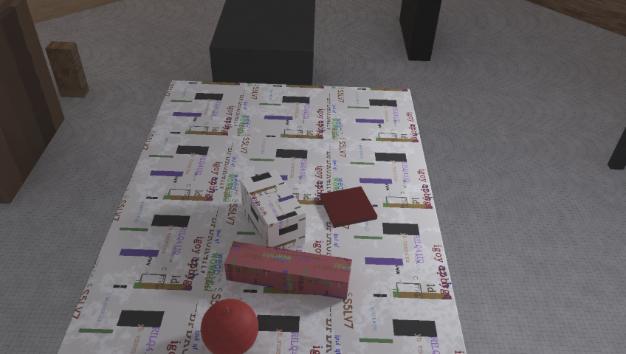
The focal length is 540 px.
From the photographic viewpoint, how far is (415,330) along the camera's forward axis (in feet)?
2.61

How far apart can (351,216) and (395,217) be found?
8.0 centimetres

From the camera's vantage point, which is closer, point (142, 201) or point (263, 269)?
point (263, 269)

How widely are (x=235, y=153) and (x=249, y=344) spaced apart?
0.46 metres

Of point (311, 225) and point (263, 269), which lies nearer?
point (263, 269)

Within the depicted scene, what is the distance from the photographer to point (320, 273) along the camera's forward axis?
0.82 metres

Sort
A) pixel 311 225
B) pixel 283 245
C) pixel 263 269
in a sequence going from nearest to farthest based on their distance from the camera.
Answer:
pixel 263 269, pixel 283 245, pixel 311 225

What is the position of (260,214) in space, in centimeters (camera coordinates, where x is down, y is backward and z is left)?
(6.1, -86.8, 8.4)

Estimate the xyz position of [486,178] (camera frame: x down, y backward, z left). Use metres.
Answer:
(0.005, -2.362, -0.751)

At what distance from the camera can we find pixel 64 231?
205.5 cm

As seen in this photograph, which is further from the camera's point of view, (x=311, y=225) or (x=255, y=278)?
(x=311, y=225)

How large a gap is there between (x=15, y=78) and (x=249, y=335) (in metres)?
1.90

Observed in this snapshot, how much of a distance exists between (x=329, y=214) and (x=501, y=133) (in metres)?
1.90

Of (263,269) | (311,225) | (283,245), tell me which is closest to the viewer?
(263,269)

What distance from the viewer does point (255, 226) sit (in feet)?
3.00

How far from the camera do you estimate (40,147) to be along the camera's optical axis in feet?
7.80

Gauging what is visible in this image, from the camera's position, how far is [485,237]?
2095 mm

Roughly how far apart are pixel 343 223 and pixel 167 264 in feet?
0.99

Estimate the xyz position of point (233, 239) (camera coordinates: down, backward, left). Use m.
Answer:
(0.106, -0.921, 0.134)

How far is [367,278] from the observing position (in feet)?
2.84

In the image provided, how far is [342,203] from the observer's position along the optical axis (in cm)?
98.3

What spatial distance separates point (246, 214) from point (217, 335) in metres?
0.28

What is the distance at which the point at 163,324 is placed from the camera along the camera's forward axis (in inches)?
31.17
